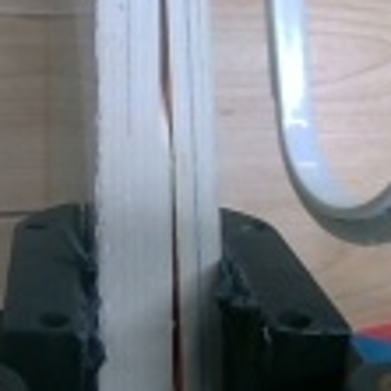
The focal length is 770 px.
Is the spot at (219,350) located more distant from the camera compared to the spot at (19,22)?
nope
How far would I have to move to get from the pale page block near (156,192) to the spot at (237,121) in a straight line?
0.144 metres
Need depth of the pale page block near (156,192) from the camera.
0.099 metres
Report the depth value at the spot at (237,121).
0.240 metres
